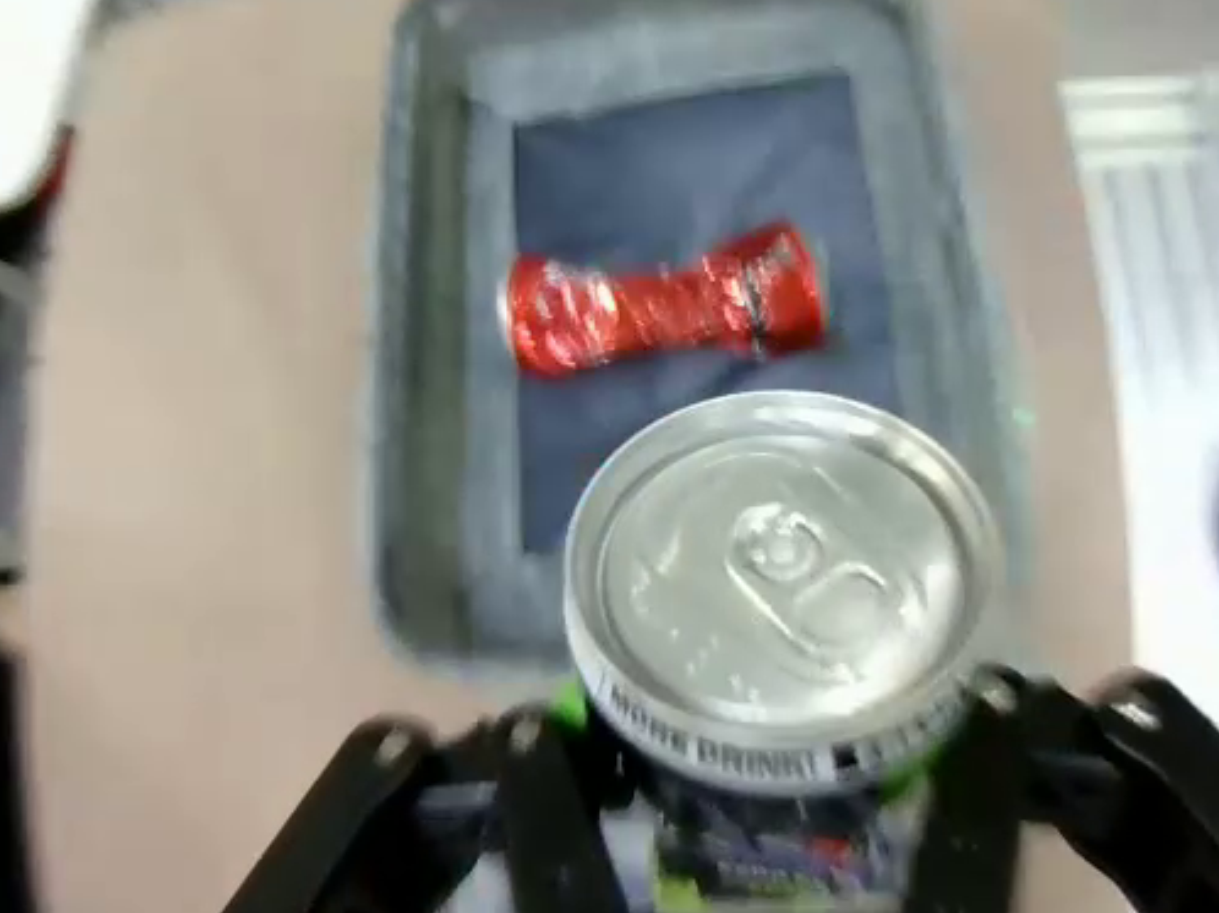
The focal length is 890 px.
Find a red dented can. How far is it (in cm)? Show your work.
Location: (664, 309)
Opposite edges: (506, 322), (821, 282)
Span in pixels = sqrt((821 - 506)**2 + (322 - 282)**2) = 318 px
Real span ~ 12.2 cm
Distance from the camera = focal length * real span / span in pixels = 890 * 12.2 / 318 = 34.1 cm
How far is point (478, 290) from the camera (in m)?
0.395
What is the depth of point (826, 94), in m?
0.379
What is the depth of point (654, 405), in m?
0.366
